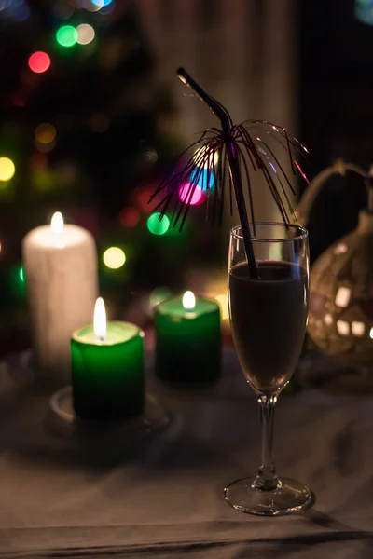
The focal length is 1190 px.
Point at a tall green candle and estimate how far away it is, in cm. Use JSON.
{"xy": [107, 369], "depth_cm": 95.8}
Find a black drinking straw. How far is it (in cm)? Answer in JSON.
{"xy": [232, 165], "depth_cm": 80.5}
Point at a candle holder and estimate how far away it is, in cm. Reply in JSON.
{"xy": [101, 429], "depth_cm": 94.8}
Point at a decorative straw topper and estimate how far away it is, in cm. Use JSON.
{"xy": [231, 167], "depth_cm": 80.5}
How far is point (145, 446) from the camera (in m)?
0.922
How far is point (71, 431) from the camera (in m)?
0.948
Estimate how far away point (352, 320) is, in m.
0.978
